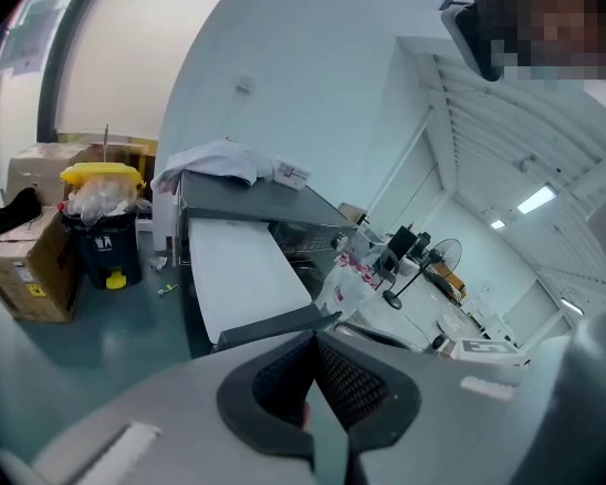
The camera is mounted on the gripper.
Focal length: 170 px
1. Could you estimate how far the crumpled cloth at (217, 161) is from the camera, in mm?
Around 399 mm
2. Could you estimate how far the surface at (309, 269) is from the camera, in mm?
Around 573 mm
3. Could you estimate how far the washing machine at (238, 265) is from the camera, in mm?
Around 272 mm
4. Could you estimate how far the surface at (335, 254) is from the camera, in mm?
Around 642 mm
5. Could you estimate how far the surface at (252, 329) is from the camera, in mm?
Around 183 mm
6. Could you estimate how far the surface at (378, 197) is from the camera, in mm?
Around 2082 mm
